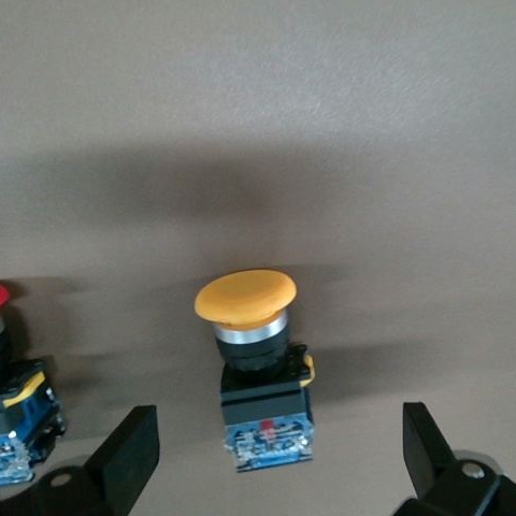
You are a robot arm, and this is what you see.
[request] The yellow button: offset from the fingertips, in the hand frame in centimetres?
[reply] The fingertips need to go 1.4cm left, 4.5cm up and 0.4cm forward.
